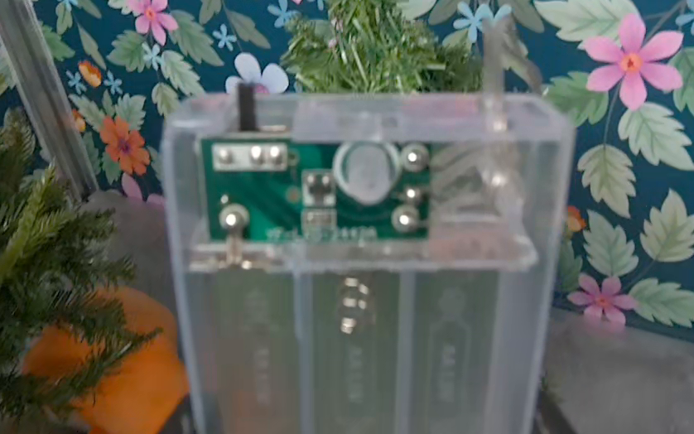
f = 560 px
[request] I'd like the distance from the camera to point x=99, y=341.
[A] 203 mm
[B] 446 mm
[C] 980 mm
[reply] [B] 446 mm
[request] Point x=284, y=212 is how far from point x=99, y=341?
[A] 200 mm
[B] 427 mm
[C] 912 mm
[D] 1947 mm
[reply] [B] 427 mm
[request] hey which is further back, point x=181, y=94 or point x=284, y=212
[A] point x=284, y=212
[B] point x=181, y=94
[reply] [B] point x=181, y=94
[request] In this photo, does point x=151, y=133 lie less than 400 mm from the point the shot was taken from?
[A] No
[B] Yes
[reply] [A] No
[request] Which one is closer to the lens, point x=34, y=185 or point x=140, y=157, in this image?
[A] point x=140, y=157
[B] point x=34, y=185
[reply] [B] point x=34, y=185
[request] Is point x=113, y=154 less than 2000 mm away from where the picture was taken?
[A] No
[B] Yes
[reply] [B] Yes
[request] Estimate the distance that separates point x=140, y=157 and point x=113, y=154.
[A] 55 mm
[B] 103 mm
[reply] [A] 55 mm
